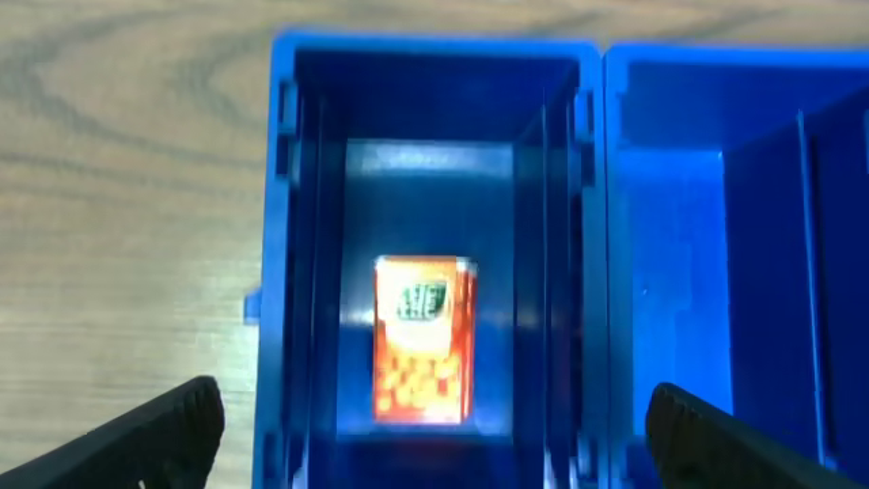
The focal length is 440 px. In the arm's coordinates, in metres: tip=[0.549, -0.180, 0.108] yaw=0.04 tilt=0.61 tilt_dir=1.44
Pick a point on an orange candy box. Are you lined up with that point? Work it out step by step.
Orange candy box: pixel (424, 356)
Going straight down, the gripper lands at: (416, 368)
Error right in the picture ≈ 0.002 m
Error up in the picture ≈ 0.005 m
Picture right, in the arm's axes = (cos(yaw), sin(yaw)) = (cos(0.04), sin(0.04)) = (0.999, 0.040)
Picture up, in the arm's axes = (-sin(yaw), cos(yaw)) = (-0.040, 0.999)
Move = error right × picture right + error up × picture up = 0.002 × (0.999, 0.040) + 0.005 × (-0.040, 0.999) = (0.002, 0.005) m
Goal = tip + move = (0.549, -0.180) + (0.002, 0.005) = (0.551, -0.175) m
Length of the move = √(0.002² + 0.005²) = 0.005 m
Lined up (within 0.02 m)? 0.005 < 0.02, so yes
